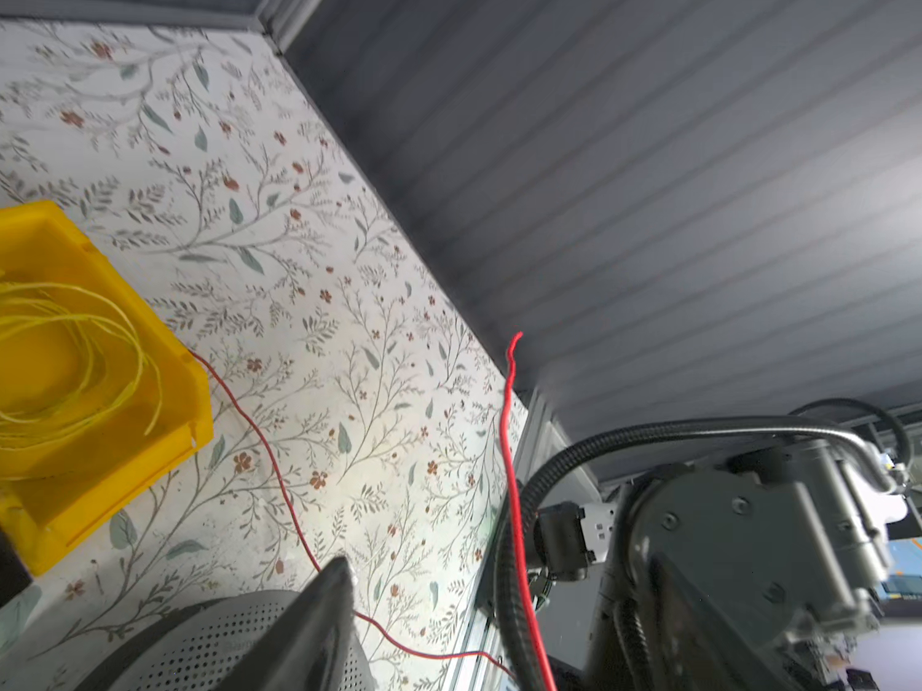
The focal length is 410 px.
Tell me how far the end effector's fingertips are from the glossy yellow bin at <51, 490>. Approximately 34.7 cm
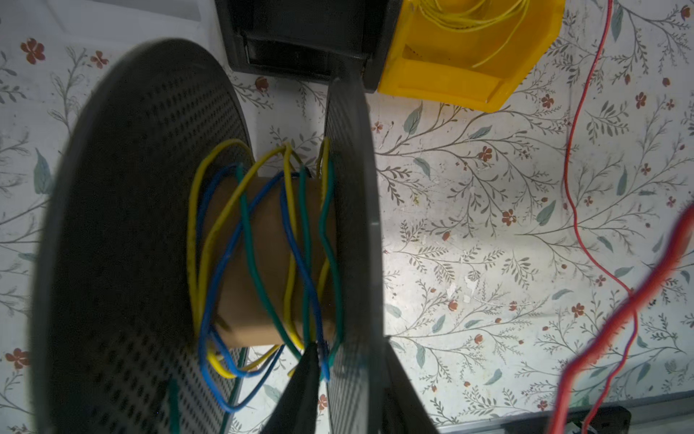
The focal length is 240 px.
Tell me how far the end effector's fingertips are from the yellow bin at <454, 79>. Approximately 21.9 cm
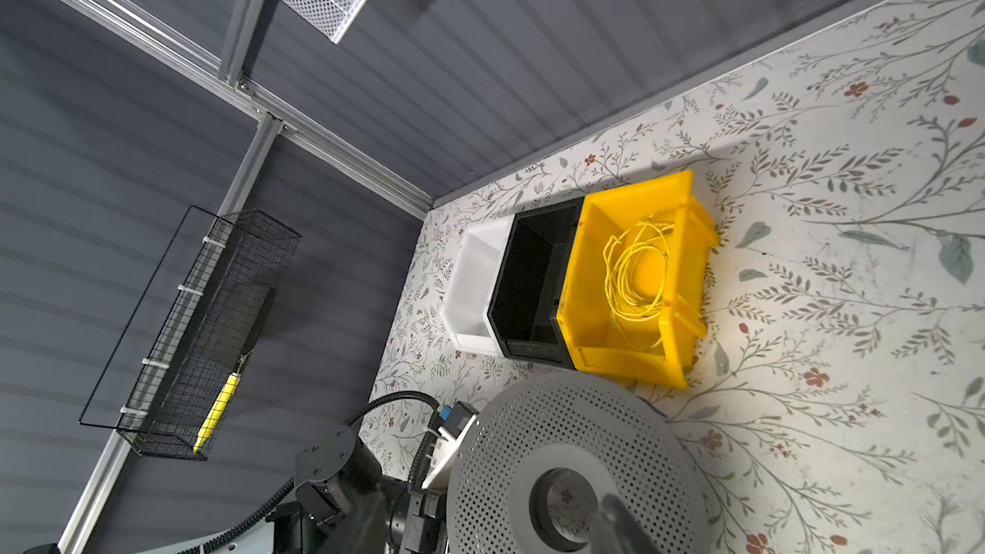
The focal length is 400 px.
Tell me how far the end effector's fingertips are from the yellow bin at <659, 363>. Approximately 30.9 cm
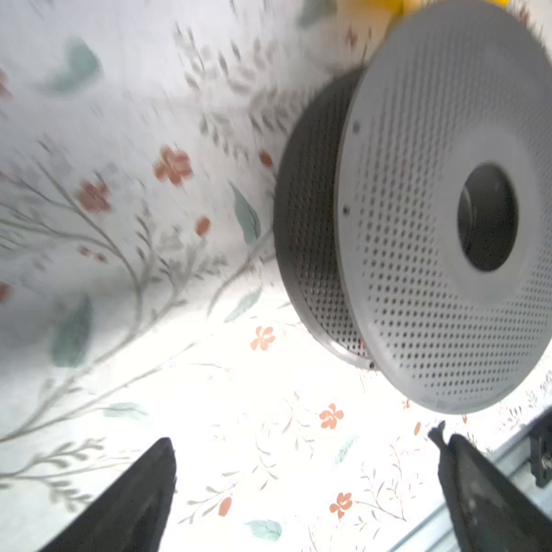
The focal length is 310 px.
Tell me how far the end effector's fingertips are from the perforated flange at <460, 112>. Approximately 15.4 cm
